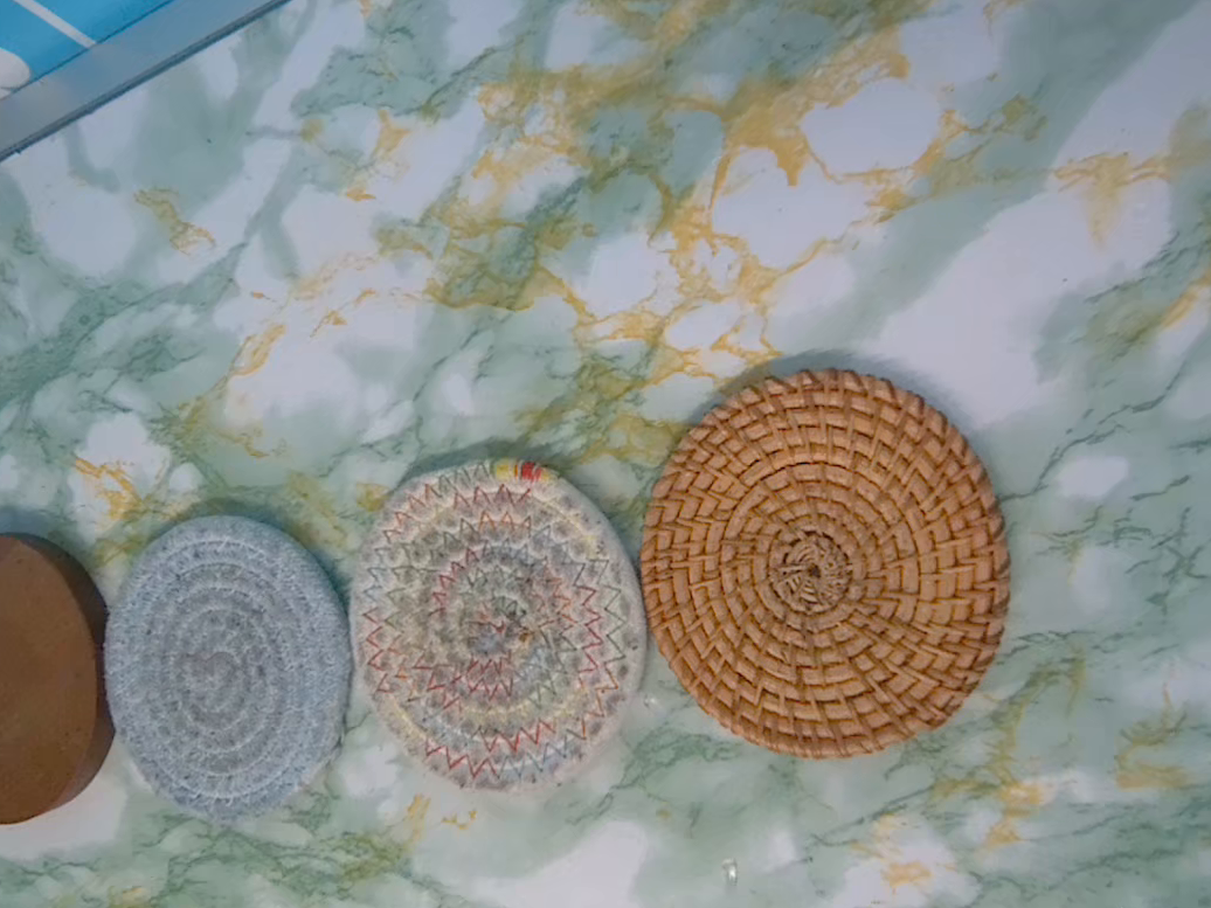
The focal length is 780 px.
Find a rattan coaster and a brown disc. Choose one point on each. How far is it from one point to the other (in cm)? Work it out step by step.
Rattan coaster: pixel (827, 556), depth: about 22.7 cm
Brown disc: pixel (0, 630), depth: about 30.2 cm
Difference in the image plane: about 30.1 cm
Depth difference = 30.2 - 22.7 = 7.5 cm
Straight-line distance = sqrt(difference in the image plane^2 + depth difference^2) = sqrt(30.1^2 + 7.5^2) = 31.0 cm
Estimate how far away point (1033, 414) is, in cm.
21.9
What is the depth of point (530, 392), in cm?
25.5
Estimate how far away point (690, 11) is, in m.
0.24
